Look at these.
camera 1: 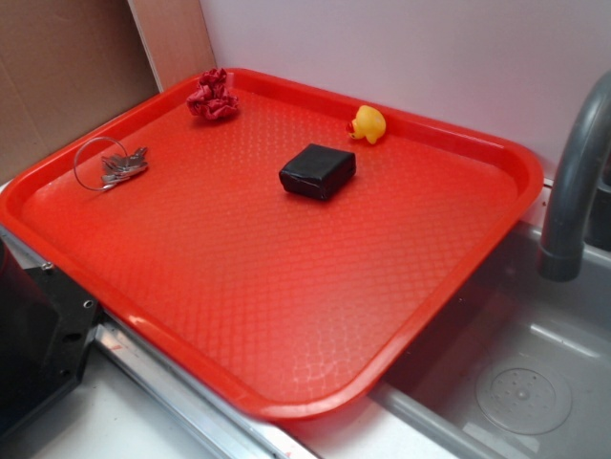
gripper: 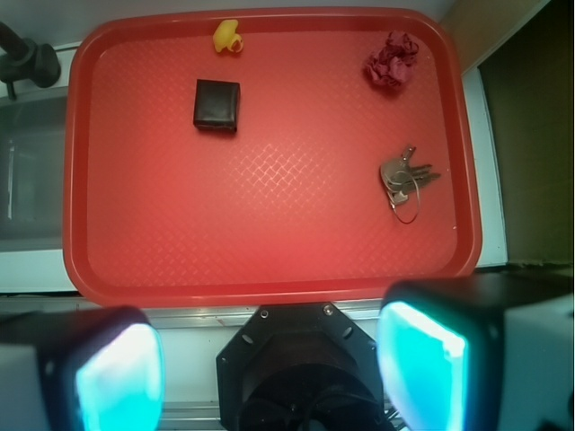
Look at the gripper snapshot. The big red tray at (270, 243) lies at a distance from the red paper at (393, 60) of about 212 mm.
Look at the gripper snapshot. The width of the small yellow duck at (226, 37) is 27 mm.
